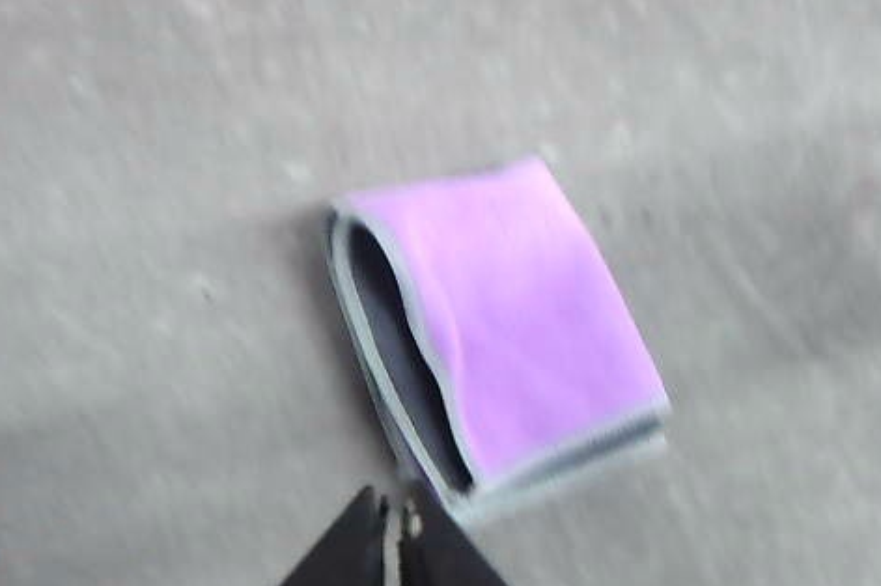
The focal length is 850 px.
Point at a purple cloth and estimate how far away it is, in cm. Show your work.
Location: (529, 342)
Opposite edges: (443, 180), (577, 446)
Span in pixels = sqrt((577 - 443)^2 + (446 - 180)^2) = 298 px
Actual span ≈ 12.3 cm
Distance from the camera = focal length * actual span / span in pixels = 850 * 12.3 / 298 = 35.1 cm
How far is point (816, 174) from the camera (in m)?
0.47
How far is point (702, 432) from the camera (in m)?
0.37
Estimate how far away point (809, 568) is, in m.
0.36
